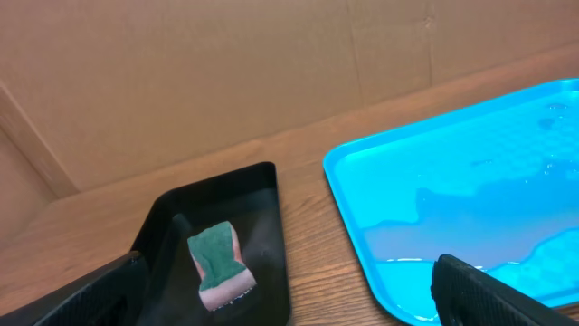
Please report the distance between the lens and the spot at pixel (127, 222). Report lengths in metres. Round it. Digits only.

0.49

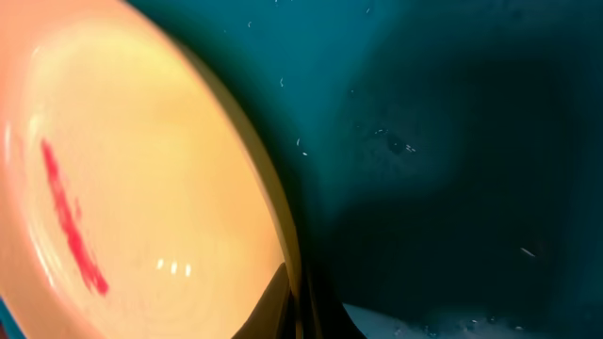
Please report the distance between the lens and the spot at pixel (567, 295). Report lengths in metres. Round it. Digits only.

0.07

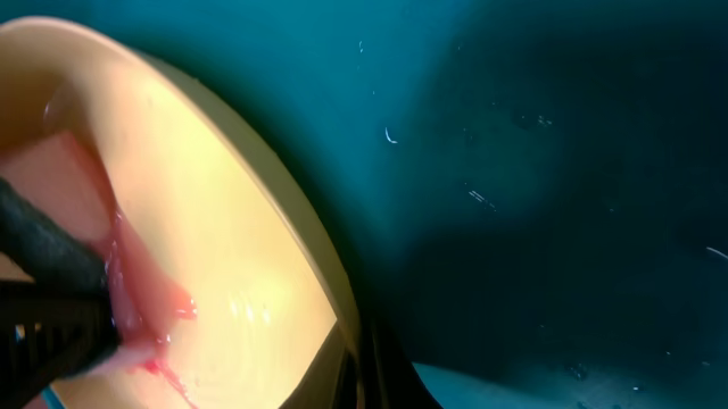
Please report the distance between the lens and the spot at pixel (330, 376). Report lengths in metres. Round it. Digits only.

0.06

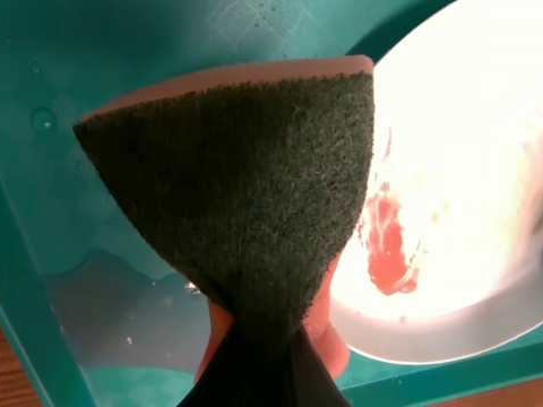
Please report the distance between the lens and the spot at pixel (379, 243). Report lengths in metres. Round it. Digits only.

0.18

